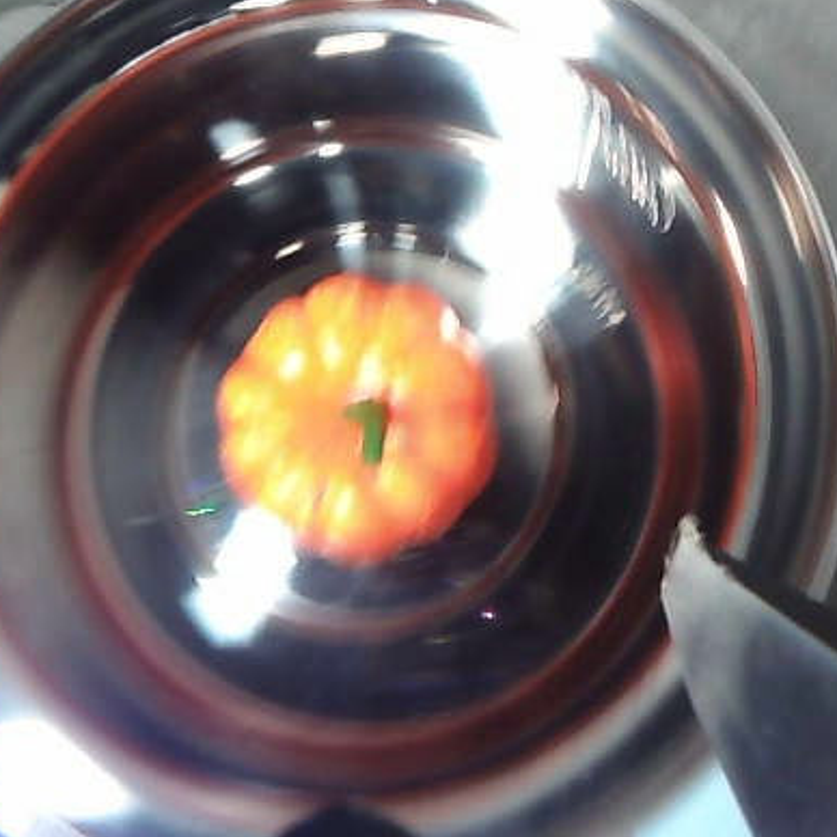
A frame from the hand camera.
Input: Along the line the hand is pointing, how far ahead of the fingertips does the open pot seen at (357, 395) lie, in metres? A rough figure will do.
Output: 0.11m
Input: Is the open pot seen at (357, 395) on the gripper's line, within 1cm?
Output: no
